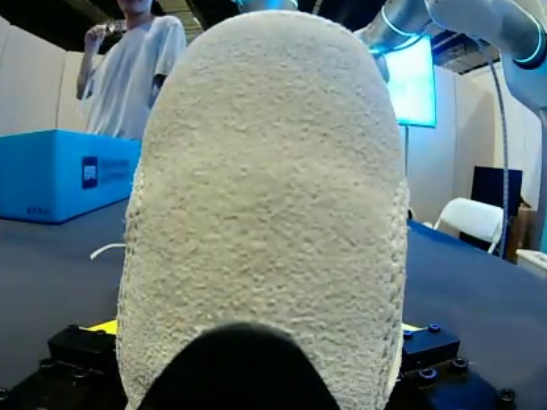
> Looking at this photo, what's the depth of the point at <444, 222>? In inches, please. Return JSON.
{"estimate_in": 48.1}
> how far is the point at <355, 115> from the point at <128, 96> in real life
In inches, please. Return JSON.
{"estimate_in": 41.0}
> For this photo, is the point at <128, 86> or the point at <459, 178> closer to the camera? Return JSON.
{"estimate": "point at <128, 86>"}
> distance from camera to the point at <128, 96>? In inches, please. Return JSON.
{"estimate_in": 34.0}
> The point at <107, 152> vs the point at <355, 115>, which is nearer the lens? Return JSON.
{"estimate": "point at <355, 115>"}
